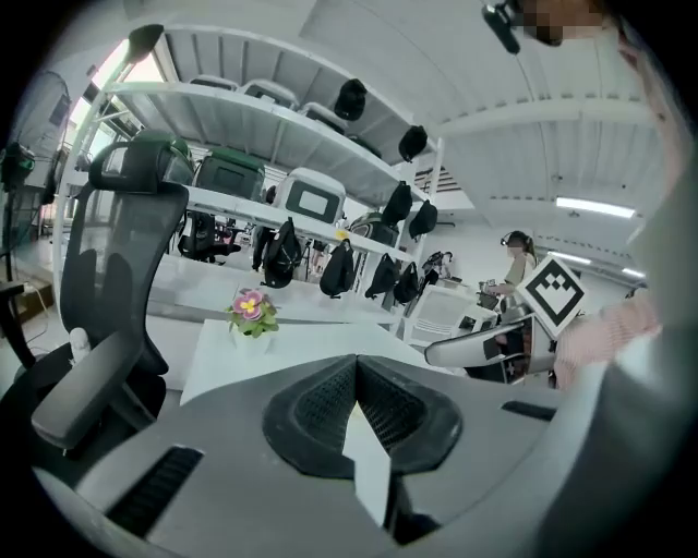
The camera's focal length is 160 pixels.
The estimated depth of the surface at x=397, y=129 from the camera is 33.7 inches.
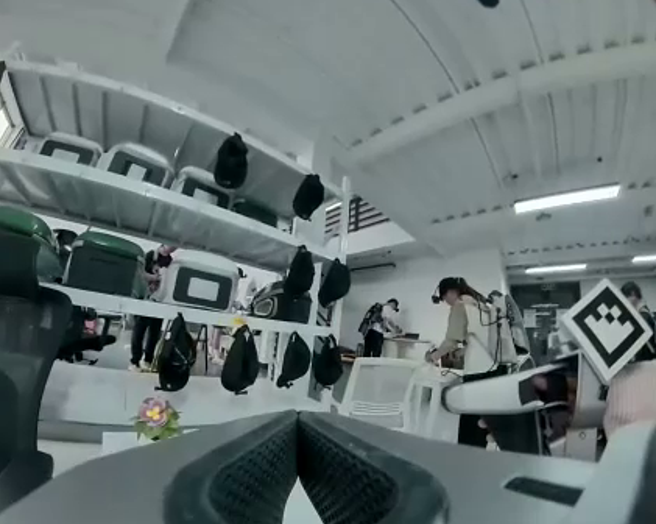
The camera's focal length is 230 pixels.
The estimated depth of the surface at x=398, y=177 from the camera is 112.4 inches.
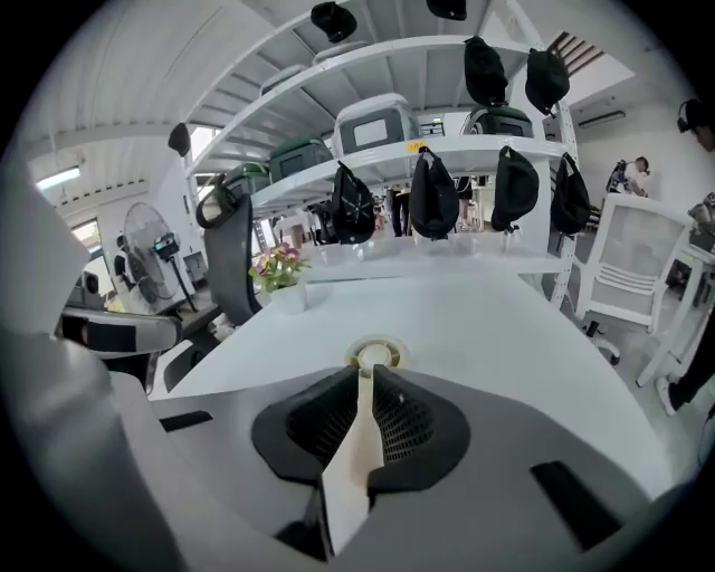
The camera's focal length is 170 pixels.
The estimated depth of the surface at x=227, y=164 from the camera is 33.2 inches.
